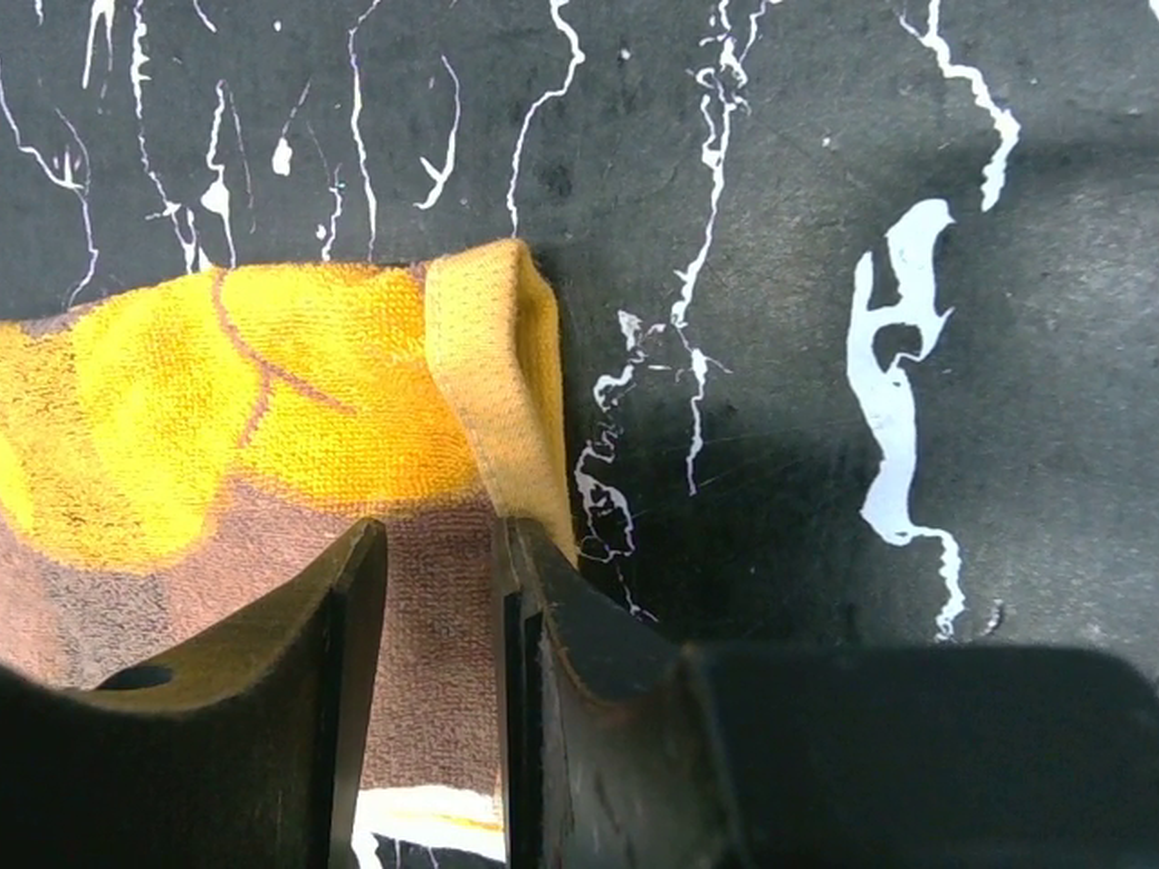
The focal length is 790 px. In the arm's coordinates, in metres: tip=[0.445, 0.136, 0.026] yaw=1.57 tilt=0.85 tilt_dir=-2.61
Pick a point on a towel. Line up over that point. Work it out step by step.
Towel: pixel (19, 493)
Going straight down, the gripper lands at: (455, 524)
Error right in the image ≈ -0.142 m
Error up in the image ≈ -0.010 m (measured in the arm's xy plane; from this camera angle, the point appears above the landing spot)
Image right, in the arm's axes = (cos(yaw), sin(yaw)) = (cos(1.57), sin(1.57)) = (0.001, 1.000)
Image up, in the arm's axes = (-sin(yaw), cos(yaw)) = (-1.000, 0.001)
Move = error right × image right + error up × image up = -0.142 × (0.001, 1.000) + (-0.010) × (-1.000, 0.001) = (0.010, -0.142) m
New position = tip + move = (0.445, 0.136) + (0.010, -0.142) = (0.455, -0.006) m
Length of the move = √(0.010² + (-0.142)²) = 0.142 m
Already lined up (within 0.02 m)? 0.142 ≥ 0.02, so no
